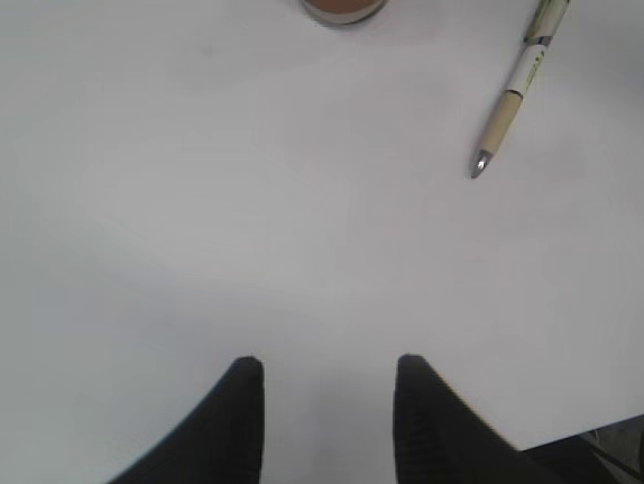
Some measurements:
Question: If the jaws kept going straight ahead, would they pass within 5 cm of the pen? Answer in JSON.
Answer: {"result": false}

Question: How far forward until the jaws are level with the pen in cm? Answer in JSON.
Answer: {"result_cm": 22.6}

